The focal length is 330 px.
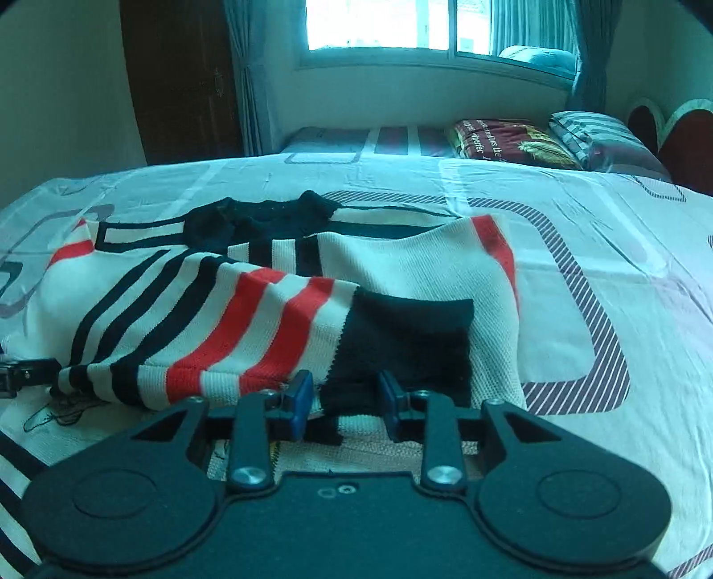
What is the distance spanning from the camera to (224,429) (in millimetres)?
85

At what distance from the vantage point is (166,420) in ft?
0.251

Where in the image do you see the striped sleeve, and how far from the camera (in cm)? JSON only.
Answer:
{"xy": [250, 330], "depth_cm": 18.7}

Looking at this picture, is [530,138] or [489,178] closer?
[489,178]

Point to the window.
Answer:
[379,26]

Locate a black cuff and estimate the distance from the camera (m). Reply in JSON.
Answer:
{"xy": [410, 338], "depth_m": 0.176}

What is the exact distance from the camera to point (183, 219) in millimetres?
322

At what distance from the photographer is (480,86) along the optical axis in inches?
55.32

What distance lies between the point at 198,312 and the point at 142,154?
8.155 feet

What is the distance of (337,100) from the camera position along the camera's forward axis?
5.204 feet

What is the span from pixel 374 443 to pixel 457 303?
95 millimetres

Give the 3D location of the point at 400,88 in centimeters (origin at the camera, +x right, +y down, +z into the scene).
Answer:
(26.9, -115.4, 149.7)

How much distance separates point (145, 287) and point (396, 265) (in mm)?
189

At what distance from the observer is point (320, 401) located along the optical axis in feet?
0.502

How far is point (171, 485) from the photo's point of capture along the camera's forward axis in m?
0.049

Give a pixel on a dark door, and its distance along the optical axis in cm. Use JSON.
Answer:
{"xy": [182, 80], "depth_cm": 153.9}

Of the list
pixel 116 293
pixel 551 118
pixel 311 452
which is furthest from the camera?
pixel 551 118

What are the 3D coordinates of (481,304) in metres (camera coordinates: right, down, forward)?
(0.078, 0.001, 0.186)

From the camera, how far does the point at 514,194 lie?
342mm

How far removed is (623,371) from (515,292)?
0.097 m

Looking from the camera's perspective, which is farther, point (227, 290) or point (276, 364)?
point (227, 290)
